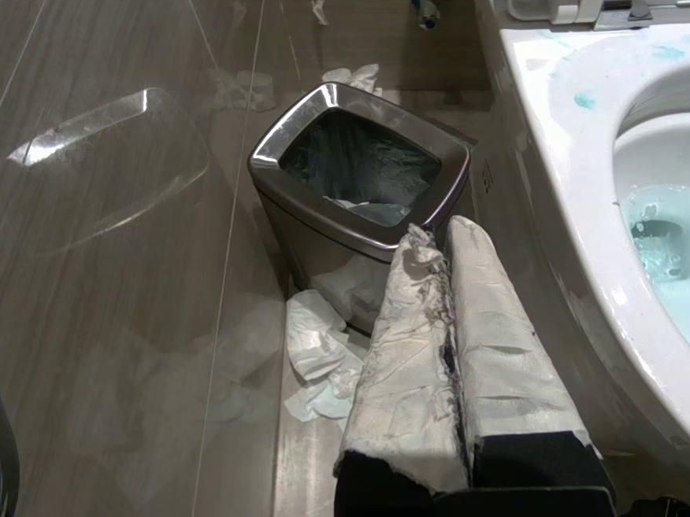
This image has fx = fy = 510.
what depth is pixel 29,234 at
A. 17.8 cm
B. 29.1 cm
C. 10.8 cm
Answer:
B
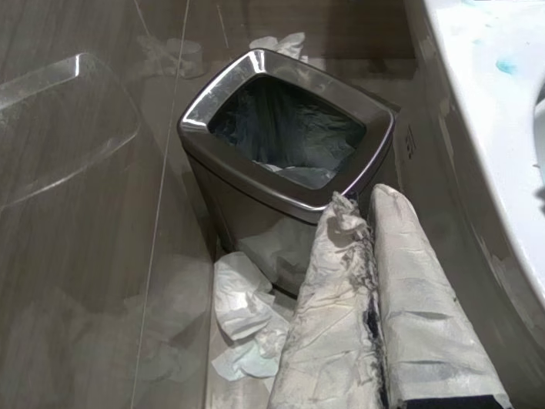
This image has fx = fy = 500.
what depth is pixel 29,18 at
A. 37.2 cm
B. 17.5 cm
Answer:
A
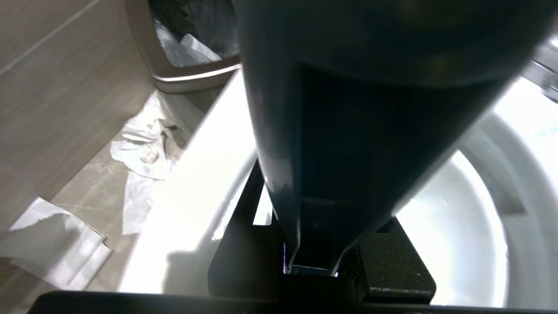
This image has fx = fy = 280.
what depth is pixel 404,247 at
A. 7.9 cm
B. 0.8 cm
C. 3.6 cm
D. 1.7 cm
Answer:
A
